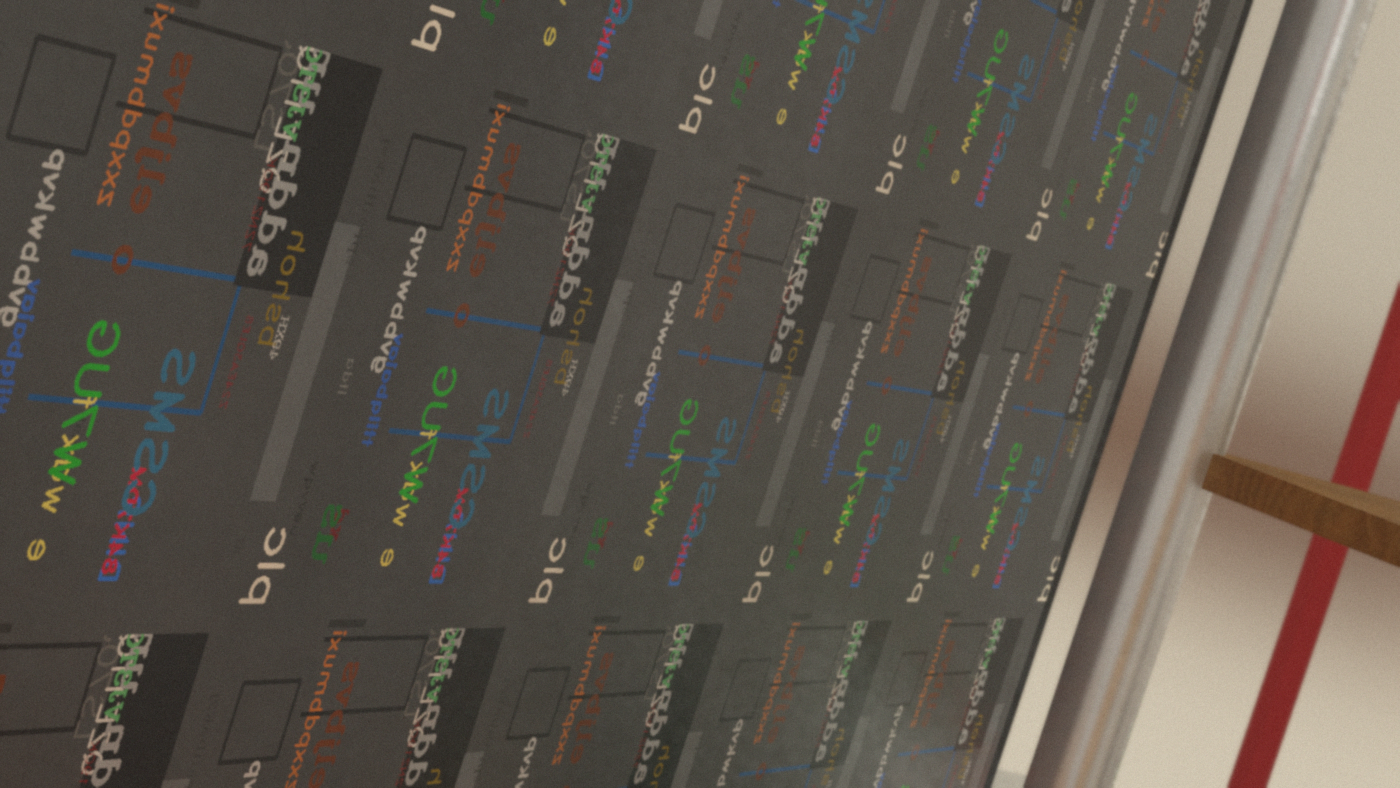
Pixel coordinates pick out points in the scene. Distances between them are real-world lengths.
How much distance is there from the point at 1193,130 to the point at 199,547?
0.467m

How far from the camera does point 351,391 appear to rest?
55.1 centimetres

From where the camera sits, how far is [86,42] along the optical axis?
0.457m

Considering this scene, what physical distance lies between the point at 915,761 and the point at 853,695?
68 mm

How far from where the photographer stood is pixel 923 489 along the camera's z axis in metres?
0.813

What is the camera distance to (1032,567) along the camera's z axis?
910 mm

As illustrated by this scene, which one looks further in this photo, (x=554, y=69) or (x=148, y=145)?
(x=554, y=69)

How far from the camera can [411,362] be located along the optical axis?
0.566 meters

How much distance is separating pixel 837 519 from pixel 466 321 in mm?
211

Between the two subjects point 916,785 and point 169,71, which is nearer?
point 169,71

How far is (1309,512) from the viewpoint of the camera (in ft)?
2.087

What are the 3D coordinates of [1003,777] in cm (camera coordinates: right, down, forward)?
(61.2, 77.3, 595.1)

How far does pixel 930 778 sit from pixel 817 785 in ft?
0.281

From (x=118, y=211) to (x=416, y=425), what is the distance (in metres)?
0.112

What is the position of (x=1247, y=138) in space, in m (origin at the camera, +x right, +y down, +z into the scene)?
(0.122, -0.057, 0.659)

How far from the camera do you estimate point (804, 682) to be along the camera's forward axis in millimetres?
783

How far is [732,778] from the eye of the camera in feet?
2.501

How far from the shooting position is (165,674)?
0.529m

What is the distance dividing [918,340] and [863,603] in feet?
0.250

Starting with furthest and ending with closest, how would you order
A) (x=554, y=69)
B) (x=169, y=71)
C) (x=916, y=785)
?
(x=916, y=785), (x=554, y=69), (x=169, y=71)

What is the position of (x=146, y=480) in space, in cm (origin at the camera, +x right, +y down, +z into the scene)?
(-9.5, 1.5, 50.5)

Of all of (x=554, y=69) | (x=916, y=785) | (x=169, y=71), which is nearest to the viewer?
(x=169, y=71)

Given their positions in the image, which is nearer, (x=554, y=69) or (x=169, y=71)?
(x=169, y=71)
